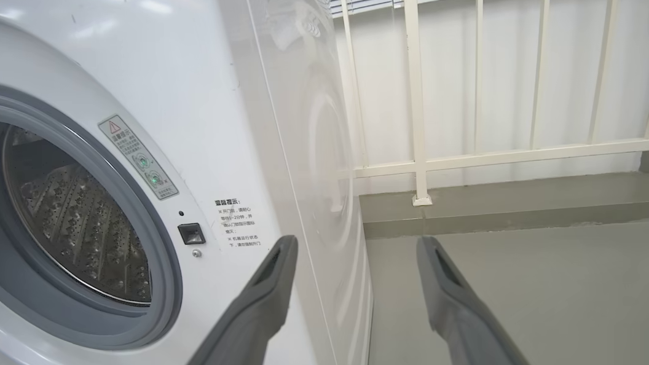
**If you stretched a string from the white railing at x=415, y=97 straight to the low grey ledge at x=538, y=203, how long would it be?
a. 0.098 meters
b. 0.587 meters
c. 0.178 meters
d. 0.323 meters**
b.

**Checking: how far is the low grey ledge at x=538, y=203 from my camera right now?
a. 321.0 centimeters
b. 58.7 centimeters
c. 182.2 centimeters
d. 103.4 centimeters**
d.

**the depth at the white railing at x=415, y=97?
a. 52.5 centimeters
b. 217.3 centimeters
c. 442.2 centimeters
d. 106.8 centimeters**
d.

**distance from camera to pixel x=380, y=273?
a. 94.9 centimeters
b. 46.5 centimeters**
a.

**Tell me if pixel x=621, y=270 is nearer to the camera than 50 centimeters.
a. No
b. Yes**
a.

